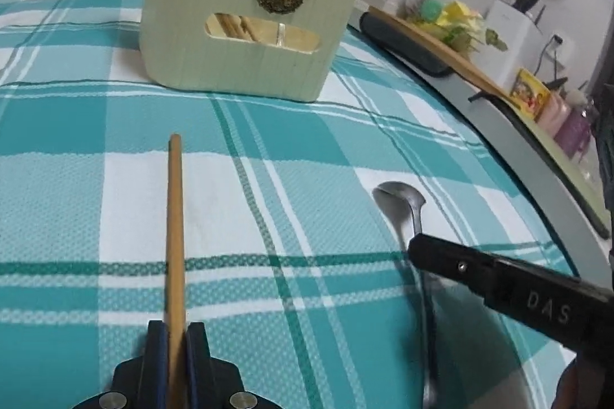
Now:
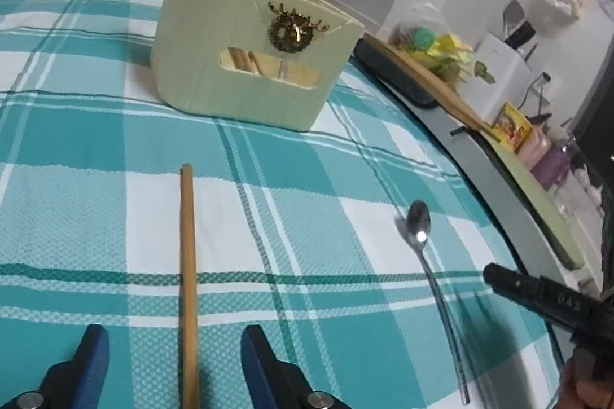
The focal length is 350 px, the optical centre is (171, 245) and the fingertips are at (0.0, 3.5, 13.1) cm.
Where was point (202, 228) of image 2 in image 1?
[191, 208]
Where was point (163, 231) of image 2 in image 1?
[146, 214]
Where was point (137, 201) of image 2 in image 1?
[117, 183]
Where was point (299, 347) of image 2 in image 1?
[311, 342]
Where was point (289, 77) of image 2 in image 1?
[286, 41]
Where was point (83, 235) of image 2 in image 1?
[53, 224]
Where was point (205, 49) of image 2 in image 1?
[189, 18]
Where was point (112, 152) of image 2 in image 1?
[91, 135]
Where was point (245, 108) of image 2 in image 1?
[241, 79]
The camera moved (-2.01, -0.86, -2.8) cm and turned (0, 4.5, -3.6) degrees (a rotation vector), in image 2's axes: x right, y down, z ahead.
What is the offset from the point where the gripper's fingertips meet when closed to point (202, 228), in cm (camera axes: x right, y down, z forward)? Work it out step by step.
Same point in image 1: (191, 208)
Lens distortion: small
Corrected for the turn = (191, 208) rotated by (0, -4.5, 3.6) degrees = (166, 209)
Disparity in x = 166 - 202 = -36 px
Pixels from centre = 166 - 171 = -5 px
Depth = (focal length · move right - pixels from centre · move ahead) / disparity = (350 · (-2.01) - (-5) · (-2.8)) / (-36) = (-703.5 - 14) / (-36) = -717.5 / (-36) = 19.9 cm
Right of the camera = (x - centre x) · depth / focal length = (202 - 171) · 19.9 / 350 = 1.8 cm
Down from the camera = (y - centre y) · depth / focal length = (228 - 245) · 19.9 / 350 = -1.0 cm
From the fingertips = (right, down, depth) - fingertips = (1.8, -1.0, 19.9) - (0.0, 3.5, 13.1) = (1.8, -4.5, 6.8) cm
Would closing now pinch that exact spot? no
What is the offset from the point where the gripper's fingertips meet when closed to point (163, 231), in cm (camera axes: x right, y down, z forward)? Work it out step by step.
Same point in image 1: (146, 214)
Lens distortion: small
Corrected for the turn = (146, 214) rotated by (0, -4.5, 3.6) degrees = (120, 211)
Disparity in x = 120 - 163 = -43 px
Pixels from centre = 120 - 171 = -51 px
Depth = (focal length · move right - pixels from centre · move ahead) / disparity = (350 · (-2.01) - (-51) · (-2.8)) / (-43) = (-703.5 - 142.8) / (-43) = -846.3 / (-43) = 19.7 cm
Right of the camera = (x - centre x) · depth / focal length = (163 - 171) · 19.7 / 350 = -0.5 cm
Down from the camera = (y - centre y) · depth / focal length = (231 - 245) · 19.7 / 350 = -0.8 cm
From the fingertips = (right, down, depth) - fingertips = (-0.5, -0.8, 19.7) - (0.0, 3.5, 13.1) = (-0.5, -4.3, 6.6) cm
Would closing now pinch that exact spot? no
